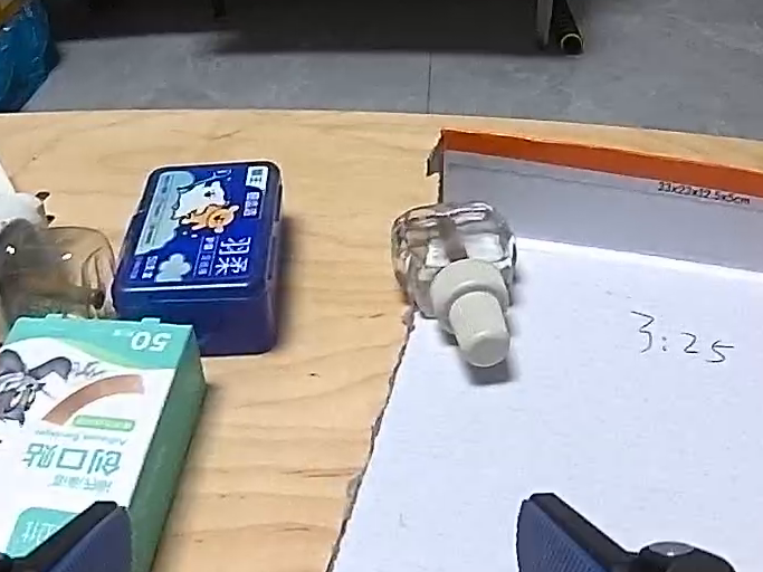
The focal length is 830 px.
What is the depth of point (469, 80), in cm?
127.1
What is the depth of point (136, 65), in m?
1.393
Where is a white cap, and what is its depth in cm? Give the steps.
Location: (470, 293)
Endpoints: (437, 314), (505, 312)
Apparent size = √((505 - 437)² + (314 - 312)²) = 68 px
Physical size ≈ 2.4 cm
Depth = focal length × physical size / apparent size = 830 × 2.4 / 68 = 29.3 cm
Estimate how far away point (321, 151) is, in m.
0.419
